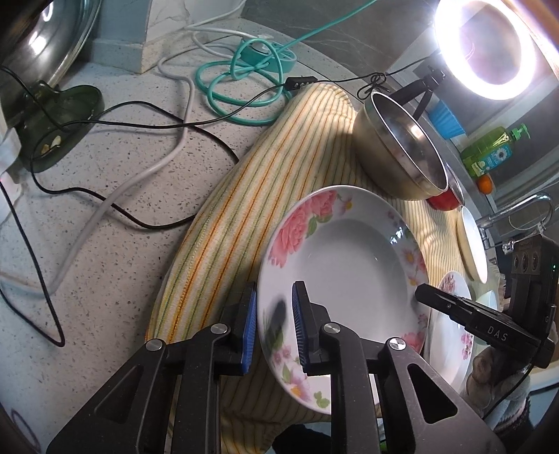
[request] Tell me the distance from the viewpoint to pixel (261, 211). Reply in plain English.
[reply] Roughly 164 millimetres from the viewpoint.
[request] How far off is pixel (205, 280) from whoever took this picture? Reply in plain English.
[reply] Maybe 129 millimetres.
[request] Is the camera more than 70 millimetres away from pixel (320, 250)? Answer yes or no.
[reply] Yes.
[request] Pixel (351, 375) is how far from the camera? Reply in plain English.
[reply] It's about 53 millimetres away.
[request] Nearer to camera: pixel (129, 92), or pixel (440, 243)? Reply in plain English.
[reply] Pixel (129, 92) is nearer.
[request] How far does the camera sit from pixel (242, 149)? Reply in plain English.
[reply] Looks like 216 millimetres.
